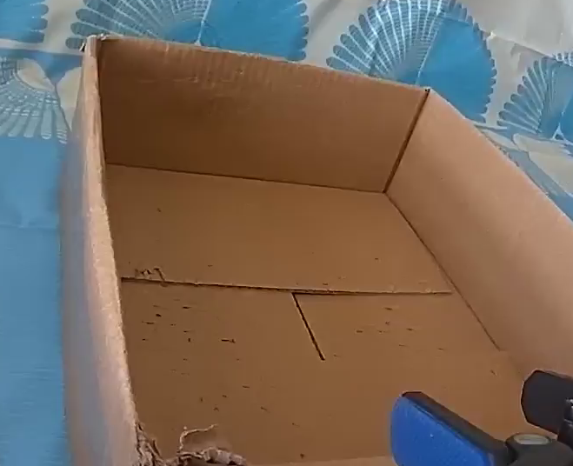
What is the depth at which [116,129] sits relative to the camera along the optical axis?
0.459 metres

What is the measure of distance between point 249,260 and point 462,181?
182mm

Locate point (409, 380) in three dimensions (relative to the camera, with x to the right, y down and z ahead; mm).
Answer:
(76, 88, 380)

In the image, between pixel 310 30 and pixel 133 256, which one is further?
pixel 310 30

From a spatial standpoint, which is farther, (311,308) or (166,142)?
(166,142)

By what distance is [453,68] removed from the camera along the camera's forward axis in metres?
0.830

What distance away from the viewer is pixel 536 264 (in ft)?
1.382

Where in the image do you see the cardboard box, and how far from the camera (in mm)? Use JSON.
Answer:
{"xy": [544, 261], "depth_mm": 413}

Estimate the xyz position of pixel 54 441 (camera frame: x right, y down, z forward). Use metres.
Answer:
(-0.116, 0.107, 0.303)

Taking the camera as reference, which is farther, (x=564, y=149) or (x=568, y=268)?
(x=564, y=149)

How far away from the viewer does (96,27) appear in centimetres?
62.1

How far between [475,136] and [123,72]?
0.265 meters

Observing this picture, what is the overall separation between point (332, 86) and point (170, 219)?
0.538 ft

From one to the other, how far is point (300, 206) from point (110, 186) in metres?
0.149

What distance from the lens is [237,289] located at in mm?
404

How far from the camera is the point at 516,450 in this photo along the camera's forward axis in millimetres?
97

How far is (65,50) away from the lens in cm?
61.6

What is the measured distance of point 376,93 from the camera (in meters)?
0.511
